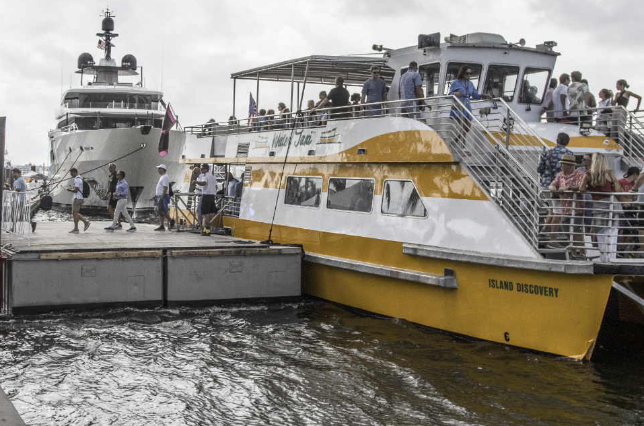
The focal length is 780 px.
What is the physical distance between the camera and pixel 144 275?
14.9m

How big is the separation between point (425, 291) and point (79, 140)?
29621mm

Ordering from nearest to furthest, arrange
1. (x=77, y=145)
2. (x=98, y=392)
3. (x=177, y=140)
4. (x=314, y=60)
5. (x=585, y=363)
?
(x=98, y=392) → (x=585, y=363) → (x=314, y=60) → (x=177, y=140) → (x=77, y=145)

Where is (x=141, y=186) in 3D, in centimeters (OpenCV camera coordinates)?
(-889, -128, 3761)

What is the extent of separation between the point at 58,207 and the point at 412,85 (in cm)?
3994

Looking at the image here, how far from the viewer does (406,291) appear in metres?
14.4

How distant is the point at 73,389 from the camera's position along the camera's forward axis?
379 inches

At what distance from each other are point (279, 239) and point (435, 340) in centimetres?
558

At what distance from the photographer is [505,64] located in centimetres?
1628

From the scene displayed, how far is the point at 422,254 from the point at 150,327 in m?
4.87

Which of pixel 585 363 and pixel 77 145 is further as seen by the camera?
pixel 77 145

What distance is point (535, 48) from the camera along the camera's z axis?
649 inches

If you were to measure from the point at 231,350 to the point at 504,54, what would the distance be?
8.47 metres

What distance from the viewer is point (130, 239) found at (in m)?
16.9

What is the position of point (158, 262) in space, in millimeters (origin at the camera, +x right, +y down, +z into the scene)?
(-3199, 979, 15018)

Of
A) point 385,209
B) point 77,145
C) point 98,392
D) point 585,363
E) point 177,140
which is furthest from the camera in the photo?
point 77,145

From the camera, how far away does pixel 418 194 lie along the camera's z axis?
46.1 feet

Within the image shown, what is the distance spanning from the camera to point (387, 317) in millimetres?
14881

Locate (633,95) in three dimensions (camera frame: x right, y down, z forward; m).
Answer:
(5.89, -2.25, 15.58)

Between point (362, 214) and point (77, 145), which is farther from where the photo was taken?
point (77, 145)

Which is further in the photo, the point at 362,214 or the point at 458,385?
the point at 362,214

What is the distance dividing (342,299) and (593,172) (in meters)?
5.77

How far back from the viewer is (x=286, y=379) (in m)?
10.7
